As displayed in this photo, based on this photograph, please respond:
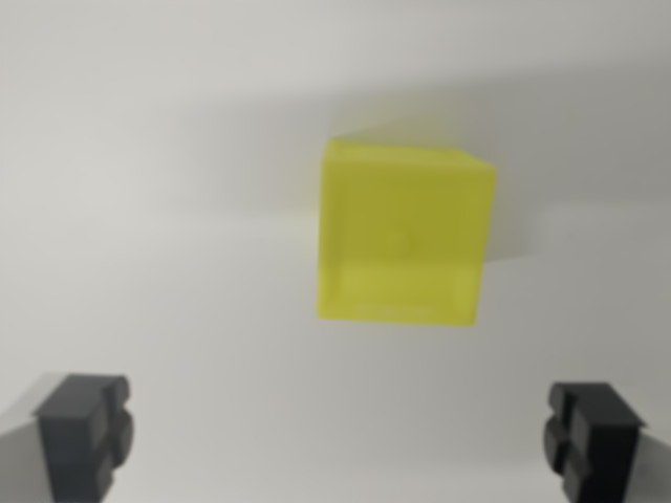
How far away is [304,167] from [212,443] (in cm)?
14.0

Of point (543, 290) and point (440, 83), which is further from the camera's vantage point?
point (543, 290)

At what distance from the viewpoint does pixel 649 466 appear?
8.7 cm

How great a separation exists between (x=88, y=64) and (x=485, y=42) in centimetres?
15.1

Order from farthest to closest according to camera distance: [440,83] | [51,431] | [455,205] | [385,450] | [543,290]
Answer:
[385,450], [543,290], [440,83], [455,205], [51,431]

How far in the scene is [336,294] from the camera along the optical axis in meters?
0.18

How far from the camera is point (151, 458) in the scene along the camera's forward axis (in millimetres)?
257

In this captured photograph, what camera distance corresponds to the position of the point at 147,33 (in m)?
0.20

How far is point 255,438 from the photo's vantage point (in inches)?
10.01

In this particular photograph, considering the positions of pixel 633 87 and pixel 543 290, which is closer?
pixel 633 87

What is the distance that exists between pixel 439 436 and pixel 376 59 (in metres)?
0.17

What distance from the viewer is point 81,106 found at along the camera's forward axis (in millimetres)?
209

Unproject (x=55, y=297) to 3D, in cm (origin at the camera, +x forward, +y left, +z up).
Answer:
(23.2, 12.5, -1.9)

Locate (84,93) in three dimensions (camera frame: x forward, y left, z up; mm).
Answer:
(207, 100, 62)

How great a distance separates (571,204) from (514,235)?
26 millimetres

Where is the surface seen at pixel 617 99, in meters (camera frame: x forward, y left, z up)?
(0.210, -0.107, 0.060)

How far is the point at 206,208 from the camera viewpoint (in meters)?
0.22

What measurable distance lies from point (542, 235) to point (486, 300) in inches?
1.43

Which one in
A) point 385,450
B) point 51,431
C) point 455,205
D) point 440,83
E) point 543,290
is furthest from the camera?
point 385,450

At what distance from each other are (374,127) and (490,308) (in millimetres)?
95

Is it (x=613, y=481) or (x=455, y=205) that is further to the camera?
(x=455, y=205)

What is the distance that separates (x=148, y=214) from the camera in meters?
0.22

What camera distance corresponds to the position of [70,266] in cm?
22.8
